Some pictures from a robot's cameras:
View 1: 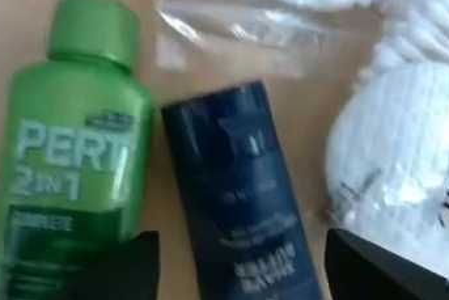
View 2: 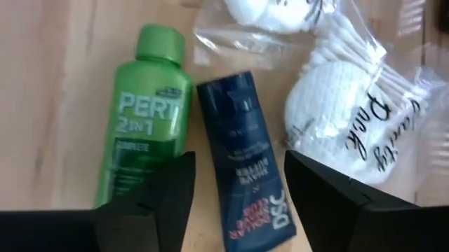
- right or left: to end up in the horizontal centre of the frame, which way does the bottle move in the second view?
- right
